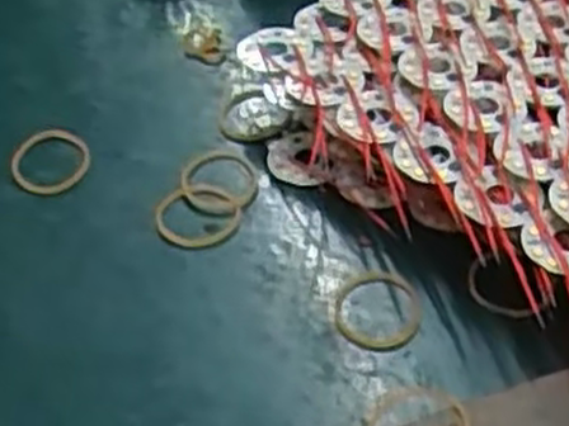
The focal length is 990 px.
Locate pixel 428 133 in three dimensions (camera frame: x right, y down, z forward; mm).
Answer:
(54, -30, 366)

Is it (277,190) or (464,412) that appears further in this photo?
(277,190)

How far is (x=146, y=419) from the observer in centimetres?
32.5

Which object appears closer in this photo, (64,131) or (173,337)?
(173,337)

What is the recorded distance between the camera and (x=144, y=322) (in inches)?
13.89

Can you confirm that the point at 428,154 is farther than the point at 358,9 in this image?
No

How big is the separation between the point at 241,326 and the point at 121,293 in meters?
0.047

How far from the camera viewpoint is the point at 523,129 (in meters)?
0.355

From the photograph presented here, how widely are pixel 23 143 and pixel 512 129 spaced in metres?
0.195

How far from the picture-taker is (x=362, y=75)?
0.394 meters

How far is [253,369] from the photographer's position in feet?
1.103

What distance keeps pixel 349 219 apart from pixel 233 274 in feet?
0.165

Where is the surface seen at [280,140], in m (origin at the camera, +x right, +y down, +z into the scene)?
(-0.001, -0.031, 0.414)

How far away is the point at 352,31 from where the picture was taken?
15.93 inches

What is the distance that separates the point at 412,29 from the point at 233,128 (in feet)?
0.283

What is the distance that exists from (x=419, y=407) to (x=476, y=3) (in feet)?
0.623

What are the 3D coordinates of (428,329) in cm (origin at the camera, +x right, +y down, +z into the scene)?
(5.1, 4.1, 34.6)

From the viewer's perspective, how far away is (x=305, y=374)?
33.2 centimetres

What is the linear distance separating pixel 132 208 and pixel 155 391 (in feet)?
0.271

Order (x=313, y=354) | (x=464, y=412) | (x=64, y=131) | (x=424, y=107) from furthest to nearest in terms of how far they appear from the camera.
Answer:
(x=64, y=131) > (x=424, y=107) > (x=313, y=354) > (x=464, y=412)

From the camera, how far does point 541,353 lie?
338 mm

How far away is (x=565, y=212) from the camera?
326 mm

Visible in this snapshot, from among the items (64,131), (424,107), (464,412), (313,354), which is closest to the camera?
(464,412)
